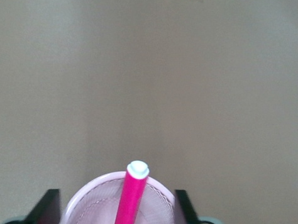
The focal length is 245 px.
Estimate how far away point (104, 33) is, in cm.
36.9
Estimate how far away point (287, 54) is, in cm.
41.1
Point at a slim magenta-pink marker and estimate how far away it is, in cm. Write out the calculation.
Position in the image: (128, 210)
Opposite edges: (117, 206), (137, 210)
Apparent span = √((137 - 117)² + (210 - 206)²) = 20 px
True span ≈ 1.5 cm
Distance = focal length × true span / apparent span = 245 × 1.5 / 20 = 18.4 cm
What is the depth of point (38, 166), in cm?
25.8
